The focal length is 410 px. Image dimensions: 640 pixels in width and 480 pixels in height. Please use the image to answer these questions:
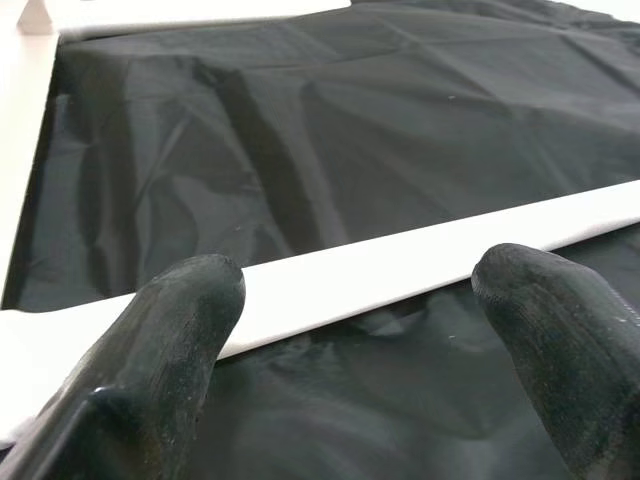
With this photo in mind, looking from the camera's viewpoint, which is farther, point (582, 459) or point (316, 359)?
point (316, 359)

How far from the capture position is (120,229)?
207mm

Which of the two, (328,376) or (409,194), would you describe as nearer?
(328,376)

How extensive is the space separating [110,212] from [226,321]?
0.16 meters

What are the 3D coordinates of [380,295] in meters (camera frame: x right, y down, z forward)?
(0.022, 0.023, 0.166)

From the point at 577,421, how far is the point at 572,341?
0.52 inches

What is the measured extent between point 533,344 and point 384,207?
14.9 centimetres

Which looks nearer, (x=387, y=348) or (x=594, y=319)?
(x=594, y=319)

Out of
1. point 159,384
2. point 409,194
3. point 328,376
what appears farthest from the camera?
point 409,194

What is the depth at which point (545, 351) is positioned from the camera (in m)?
0.07

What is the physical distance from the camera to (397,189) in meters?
0.23

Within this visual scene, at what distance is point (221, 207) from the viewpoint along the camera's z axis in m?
0.22

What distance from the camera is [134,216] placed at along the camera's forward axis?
0.21 metres

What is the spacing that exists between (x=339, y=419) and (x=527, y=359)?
8.5 cm

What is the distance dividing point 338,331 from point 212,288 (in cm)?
9.3

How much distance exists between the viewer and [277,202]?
8.81 inches

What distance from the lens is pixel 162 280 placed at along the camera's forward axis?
0.250 feet

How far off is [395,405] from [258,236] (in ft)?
0.34

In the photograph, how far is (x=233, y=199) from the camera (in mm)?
224

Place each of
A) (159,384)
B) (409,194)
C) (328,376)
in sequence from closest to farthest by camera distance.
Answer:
(159,384)
(328,376)
(409,194)

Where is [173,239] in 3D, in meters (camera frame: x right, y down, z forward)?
(-0.075, 0.000, 0.202)

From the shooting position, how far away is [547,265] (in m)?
0.08

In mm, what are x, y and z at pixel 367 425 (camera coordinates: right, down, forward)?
(15, 66, 145)
